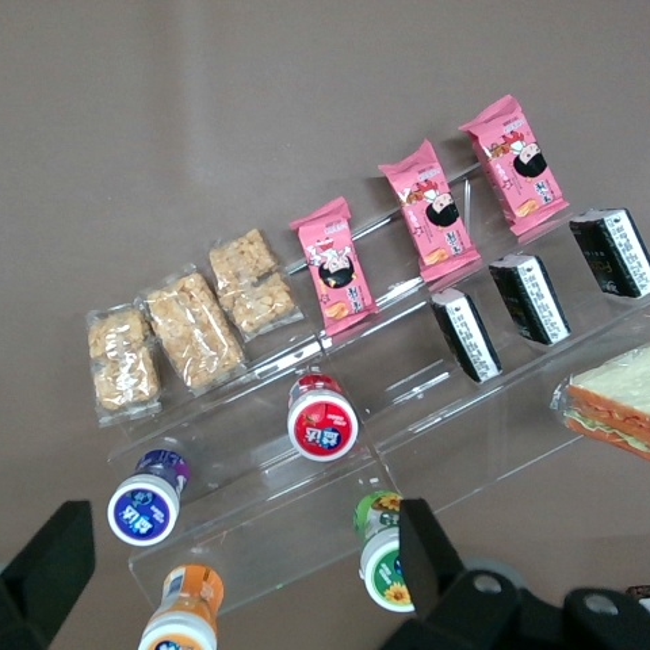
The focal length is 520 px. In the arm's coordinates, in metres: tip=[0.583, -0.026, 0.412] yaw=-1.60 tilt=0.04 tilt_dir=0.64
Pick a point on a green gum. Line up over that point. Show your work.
Green gum: pixel (382, 540)
Going straight down, the gripper lands at: (285, 336)
Error right in the image ≈ 0.071 m
Error up in the image ≈ -0.119 m
Image right, in the arm's axes = (cos(yaw), sin(yaw)) = (cos(-1.60), sin(-1.60)) = (-0.029, -1.000)
Image up, in the arm's axes = (-sin(yaw), cos(yaw)) = (1.000, -0.029)
Move = error right × image right + error up × image up = 0.071 × (-0.029, -1.000) + (-0.119) × (1.000, -0.029) = (-0.121, -0.068) m
Target = tip + move = (0.583, -0.026) + (-0.121, -0.068) = (0.462, -0.094) m
Length of the move = √((-0.121)² + (-0.068)²) = 0.139 m
Lined up to begin with (within 0.02 m)? 0.139 ≥ 0.02, so no
